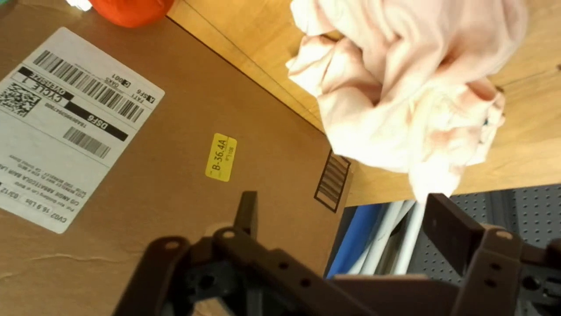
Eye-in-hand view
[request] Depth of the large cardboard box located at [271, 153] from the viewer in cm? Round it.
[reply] 36 cm
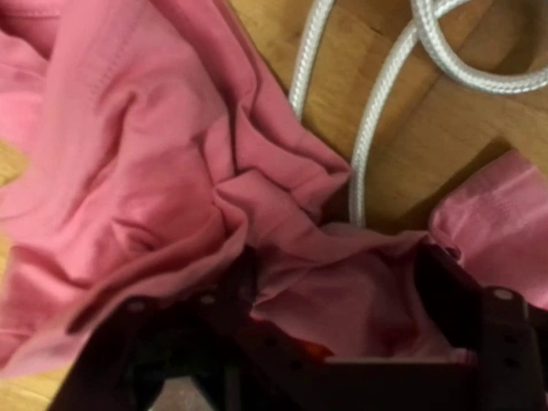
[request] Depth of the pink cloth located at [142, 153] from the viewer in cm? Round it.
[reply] 14 cm
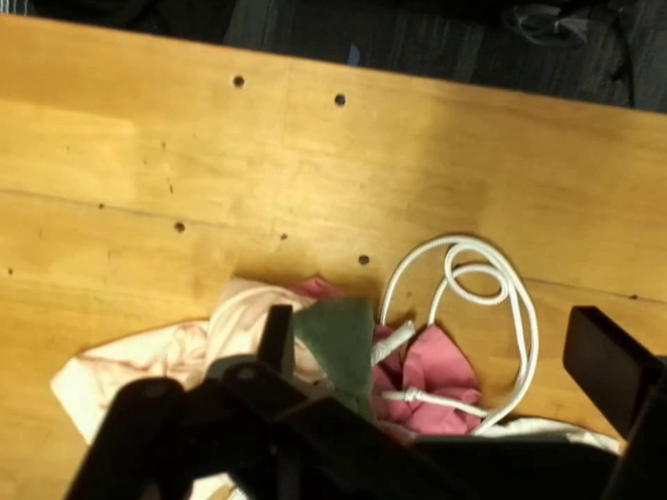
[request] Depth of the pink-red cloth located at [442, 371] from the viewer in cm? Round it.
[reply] 43 cm
